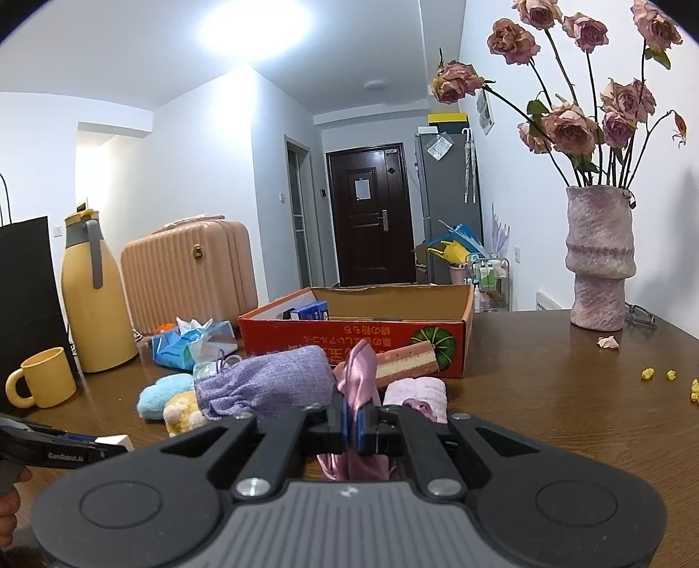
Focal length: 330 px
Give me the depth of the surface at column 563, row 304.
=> Approx. 1.05 metres.
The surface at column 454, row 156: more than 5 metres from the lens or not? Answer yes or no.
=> No.
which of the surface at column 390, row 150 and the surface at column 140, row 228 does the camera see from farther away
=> The surface at column 390, row 150.
